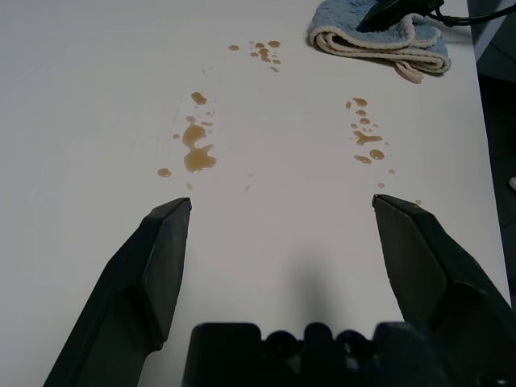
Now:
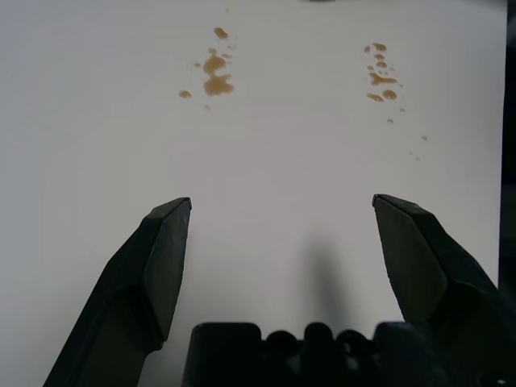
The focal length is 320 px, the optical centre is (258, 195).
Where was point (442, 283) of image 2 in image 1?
on the gripper
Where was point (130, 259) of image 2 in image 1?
on the gripper
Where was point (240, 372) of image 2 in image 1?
on the gripper
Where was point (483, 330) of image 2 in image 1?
on the gripper
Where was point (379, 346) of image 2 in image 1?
on the gripper
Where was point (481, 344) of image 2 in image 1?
on the gripper
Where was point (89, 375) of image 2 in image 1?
on the gripper
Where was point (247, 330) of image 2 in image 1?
on the gripper
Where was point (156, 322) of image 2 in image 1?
on the gripper
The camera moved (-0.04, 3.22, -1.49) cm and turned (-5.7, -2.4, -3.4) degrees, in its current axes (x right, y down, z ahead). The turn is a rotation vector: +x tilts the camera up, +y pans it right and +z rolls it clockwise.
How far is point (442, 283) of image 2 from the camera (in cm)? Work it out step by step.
In image 1: it moves with the camera, so can't triangulate
Estimated depth: about 8.0 cm
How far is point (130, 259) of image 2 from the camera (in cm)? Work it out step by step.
In image 1: it moves with the camera, so can't triangulate
Estimated depth: about 8.3 cm
